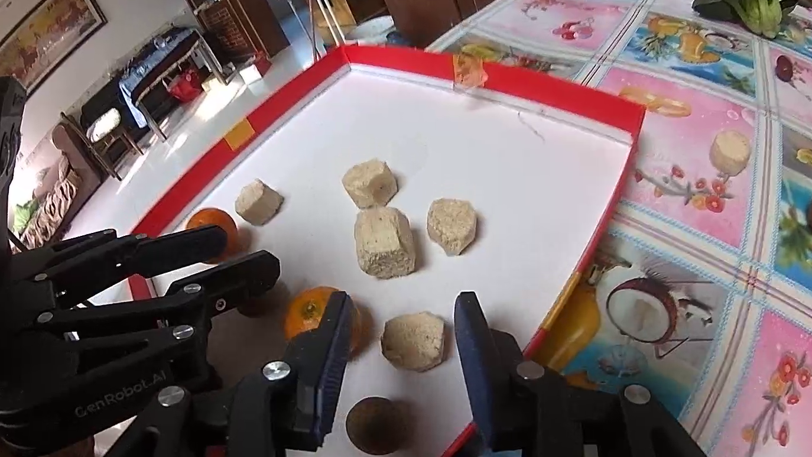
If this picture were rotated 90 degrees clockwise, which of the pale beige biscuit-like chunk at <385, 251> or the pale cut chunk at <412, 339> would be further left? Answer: The pale cut chunk
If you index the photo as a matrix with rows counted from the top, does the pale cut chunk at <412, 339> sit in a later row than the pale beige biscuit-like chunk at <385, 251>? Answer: Yes
